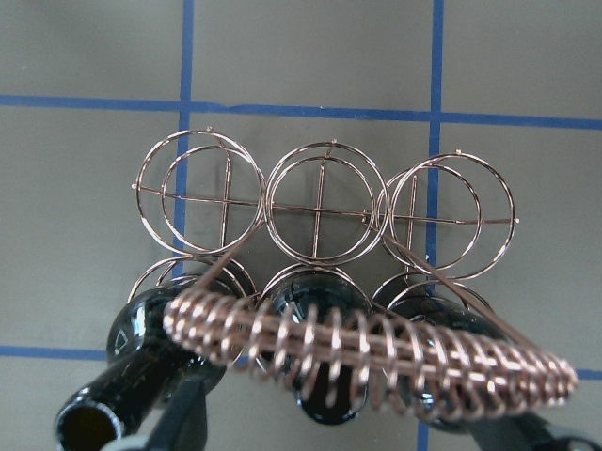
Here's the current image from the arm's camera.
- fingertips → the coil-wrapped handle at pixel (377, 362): 7.2 cm
